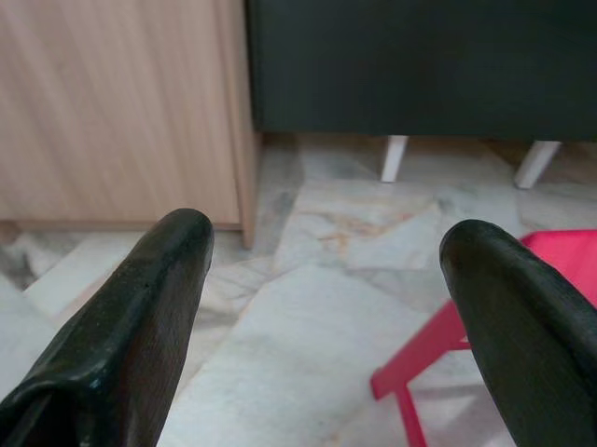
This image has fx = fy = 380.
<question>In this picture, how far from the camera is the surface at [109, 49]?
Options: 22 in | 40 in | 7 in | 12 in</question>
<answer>22 in</answer>
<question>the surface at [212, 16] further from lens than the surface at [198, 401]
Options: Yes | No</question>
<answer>No</answer>
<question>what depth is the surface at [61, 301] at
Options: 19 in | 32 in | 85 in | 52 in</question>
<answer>32 in</answer>
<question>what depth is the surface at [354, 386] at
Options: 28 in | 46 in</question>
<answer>28 in</answer>
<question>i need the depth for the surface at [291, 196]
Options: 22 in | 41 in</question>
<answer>41 in</answer>
